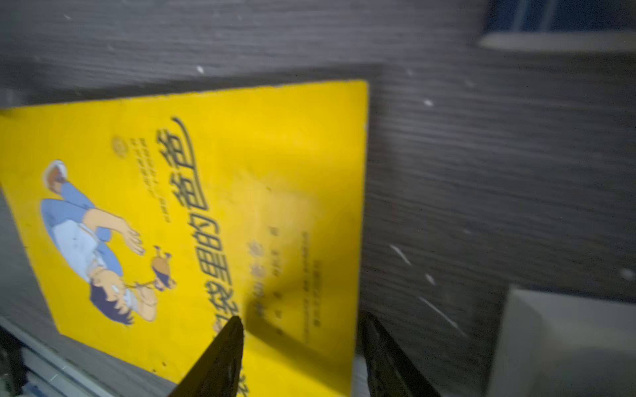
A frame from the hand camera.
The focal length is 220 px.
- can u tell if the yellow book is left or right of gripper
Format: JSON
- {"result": "left"}
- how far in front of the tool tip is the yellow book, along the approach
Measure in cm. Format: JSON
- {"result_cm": 2.3}
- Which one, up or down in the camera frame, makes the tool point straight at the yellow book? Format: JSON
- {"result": "up"}
